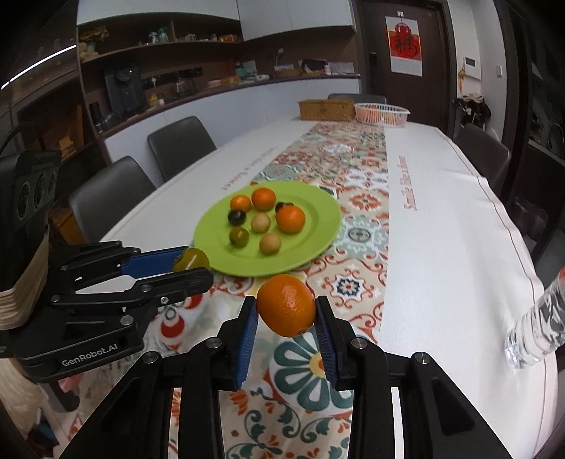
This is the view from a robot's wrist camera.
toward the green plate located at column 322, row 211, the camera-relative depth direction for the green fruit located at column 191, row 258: farther
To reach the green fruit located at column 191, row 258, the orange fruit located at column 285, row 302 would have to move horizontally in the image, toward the left.
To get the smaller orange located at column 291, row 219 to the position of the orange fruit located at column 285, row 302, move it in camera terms 0.8 cm left, 6.0 cm down and 18.4 cm back.
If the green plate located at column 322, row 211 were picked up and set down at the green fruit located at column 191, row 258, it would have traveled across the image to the left.
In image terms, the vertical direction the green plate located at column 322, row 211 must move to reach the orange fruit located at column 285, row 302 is down.
